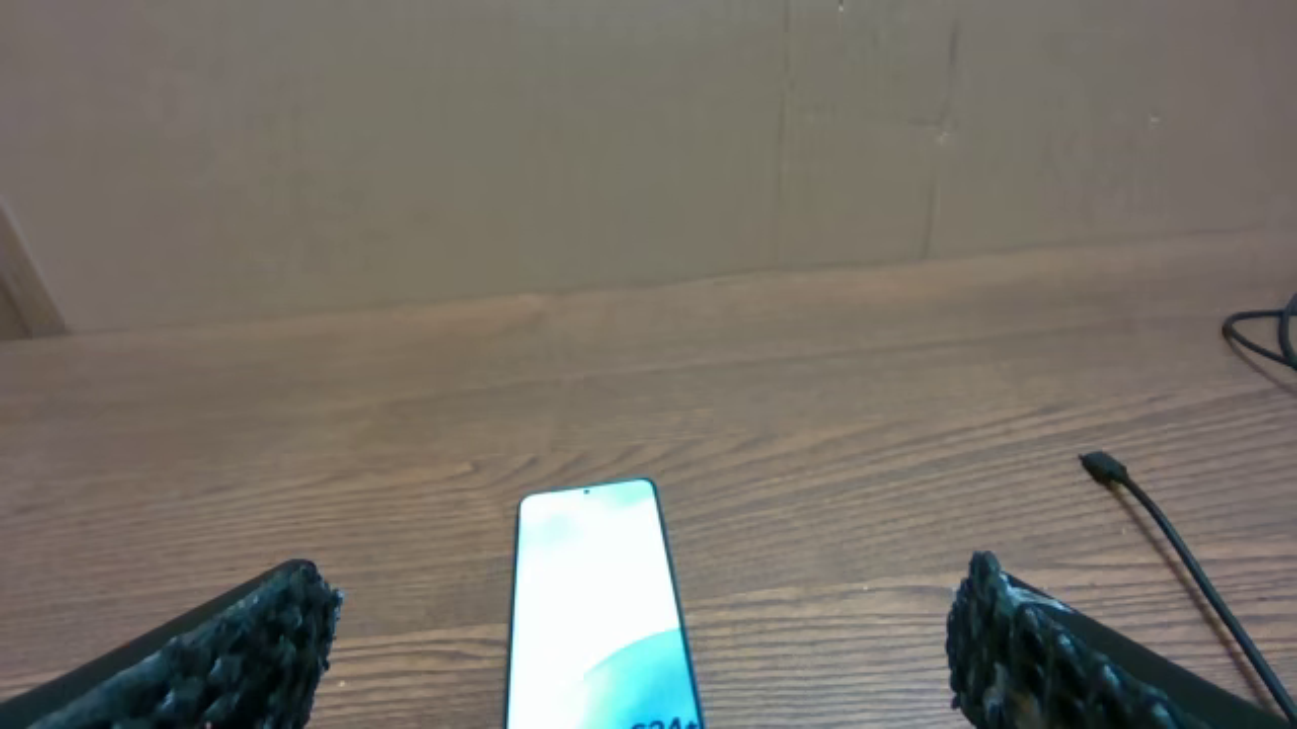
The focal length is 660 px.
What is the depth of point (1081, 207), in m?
0.626
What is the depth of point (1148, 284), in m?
0.555
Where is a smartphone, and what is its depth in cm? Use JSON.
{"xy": [600, 669], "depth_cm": 26.6}
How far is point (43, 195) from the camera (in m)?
0.560
